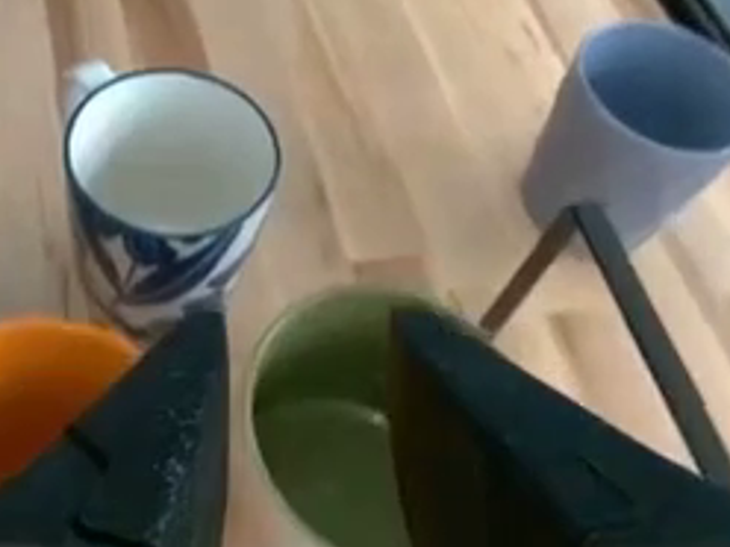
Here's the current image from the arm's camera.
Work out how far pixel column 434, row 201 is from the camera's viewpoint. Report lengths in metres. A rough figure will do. 0.53 metres
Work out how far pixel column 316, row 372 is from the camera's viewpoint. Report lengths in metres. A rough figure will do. 0.36 metres
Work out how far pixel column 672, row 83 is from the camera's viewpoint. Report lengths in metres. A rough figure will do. 0.51 metres
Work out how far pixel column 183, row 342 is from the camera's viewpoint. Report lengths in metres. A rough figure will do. 0.09 metres
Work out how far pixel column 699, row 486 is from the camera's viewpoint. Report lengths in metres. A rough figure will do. 0.07 metres
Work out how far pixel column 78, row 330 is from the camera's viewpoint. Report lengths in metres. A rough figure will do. 0.28 metres
